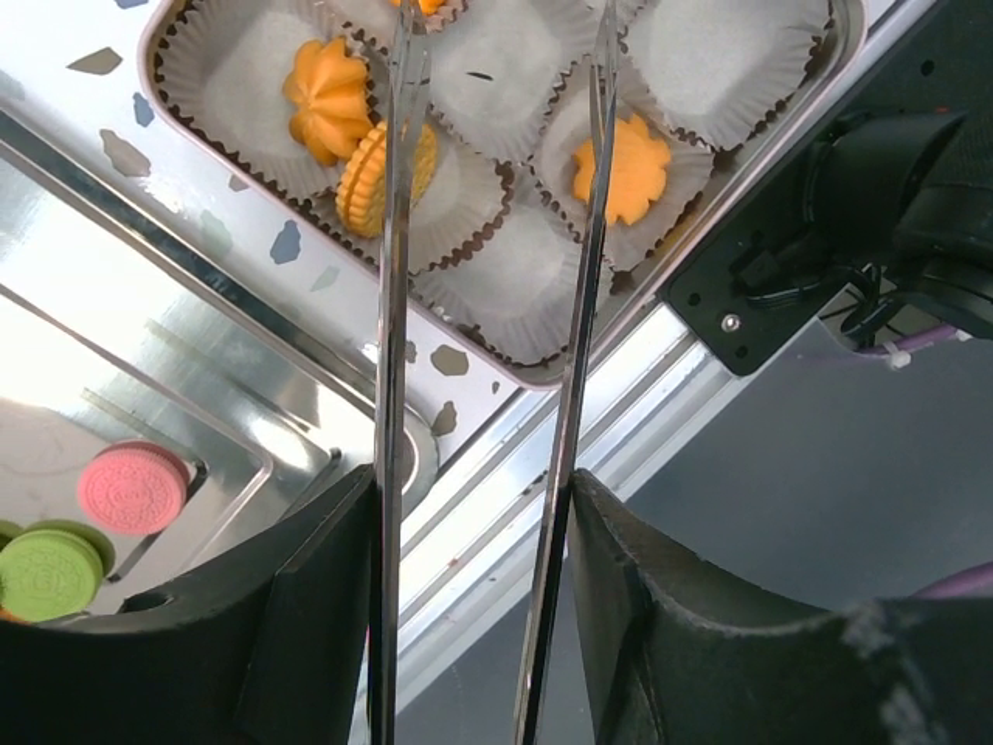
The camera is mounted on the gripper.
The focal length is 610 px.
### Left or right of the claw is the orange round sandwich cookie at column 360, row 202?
left

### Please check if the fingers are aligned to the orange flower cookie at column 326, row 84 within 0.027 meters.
nope

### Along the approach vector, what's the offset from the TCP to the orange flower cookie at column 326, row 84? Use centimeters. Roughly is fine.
13

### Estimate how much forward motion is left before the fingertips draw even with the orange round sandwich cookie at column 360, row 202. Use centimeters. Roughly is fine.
10

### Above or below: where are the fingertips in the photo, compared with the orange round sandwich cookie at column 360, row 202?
below

